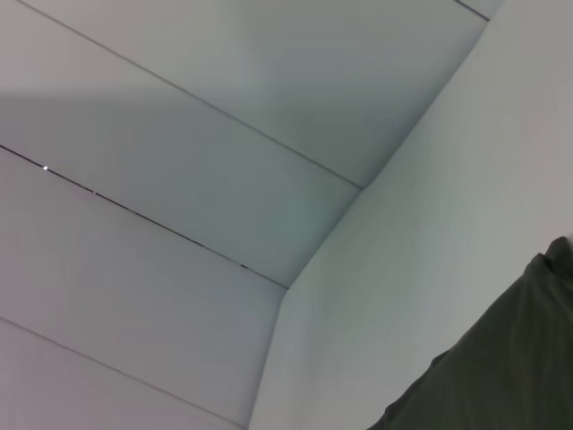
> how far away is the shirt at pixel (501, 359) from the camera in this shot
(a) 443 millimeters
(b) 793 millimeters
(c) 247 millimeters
a
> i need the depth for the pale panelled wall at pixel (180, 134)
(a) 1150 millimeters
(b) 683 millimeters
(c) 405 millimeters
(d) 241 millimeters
a
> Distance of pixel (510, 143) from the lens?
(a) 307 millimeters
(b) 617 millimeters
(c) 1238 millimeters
b
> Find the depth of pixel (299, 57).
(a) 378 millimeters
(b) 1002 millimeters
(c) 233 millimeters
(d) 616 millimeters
b
